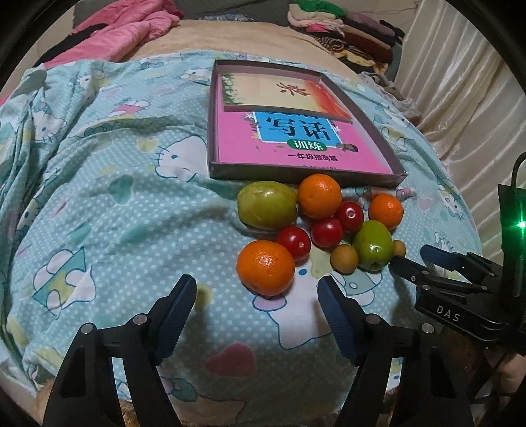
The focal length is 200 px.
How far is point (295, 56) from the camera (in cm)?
47.7
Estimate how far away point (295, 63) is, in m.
0.385
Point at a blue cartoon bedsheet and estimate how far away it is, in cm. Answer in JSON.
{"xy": [112, 205], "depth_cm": 14.1}
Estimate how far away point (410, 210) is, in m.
0.212
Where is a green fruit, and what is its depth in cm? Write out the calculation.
Location: (265, 203)
Edge pixels: (237, 205), (296, 205)
Size in the image = 296 - 237 = 59 px
Actual size ≈ 4.5 cm
Depth = focal length · actual size / size in the image = 200 · 4.5 / 59 = 15.3 cm
